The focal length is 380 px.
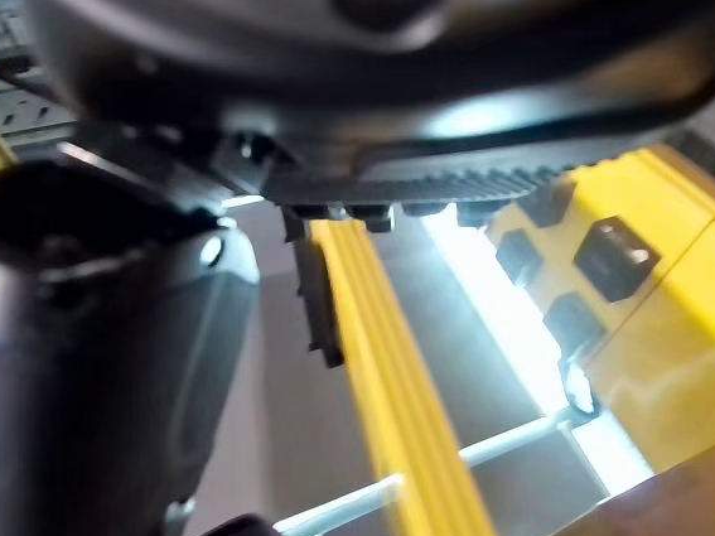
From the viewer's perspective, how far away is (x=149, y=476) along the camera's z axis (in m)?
0.06

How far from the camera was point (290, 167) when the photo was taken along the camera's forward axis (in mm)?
65

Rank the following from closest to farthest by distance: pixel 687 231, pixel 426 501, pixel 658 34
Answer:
pixel 658 34 < pixel 426 501 < pixel 687 231

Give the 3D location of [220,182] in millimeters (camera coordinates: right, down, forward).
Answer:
(-22, -13, 61)

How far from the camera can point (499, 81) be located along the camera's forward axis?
47 mm

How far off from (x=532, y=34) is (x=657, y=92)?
18 mm

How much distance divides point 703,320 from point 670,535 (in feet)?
1.04

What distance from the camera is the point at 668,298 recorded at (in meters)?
0.62

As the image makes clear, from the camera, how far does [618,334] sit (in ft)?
2.39

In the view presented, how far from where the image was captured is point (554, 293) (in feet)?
2.80

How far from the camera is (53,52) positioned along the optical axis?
1.92 inches

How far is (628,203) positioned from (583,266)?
0.14 metres

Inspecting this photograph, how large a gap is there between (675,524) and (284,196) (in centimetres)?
63.3

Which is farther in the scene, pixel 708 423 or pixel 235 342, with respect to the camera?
pixel 708 423

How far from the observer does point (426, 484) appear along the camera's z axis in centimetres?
28.4

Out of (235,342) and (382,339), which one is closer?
(235,342)

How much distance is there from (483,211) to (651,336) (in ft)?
2.51

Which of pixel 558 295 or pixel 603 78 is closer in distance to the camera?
pixel 603 78

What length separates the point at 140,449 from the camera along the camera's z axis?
0.06m

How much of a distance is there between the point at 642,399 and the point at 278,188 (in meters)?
0.88

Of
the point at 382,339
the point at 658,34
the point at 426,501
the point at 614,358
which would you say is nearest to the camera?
the point at 658,34

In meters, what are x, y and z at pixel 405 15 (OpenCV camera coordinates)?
(0.005, -0.028, 0.044)

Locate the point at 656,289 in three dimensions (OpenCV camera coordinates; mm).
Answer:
(500, 37, 636)
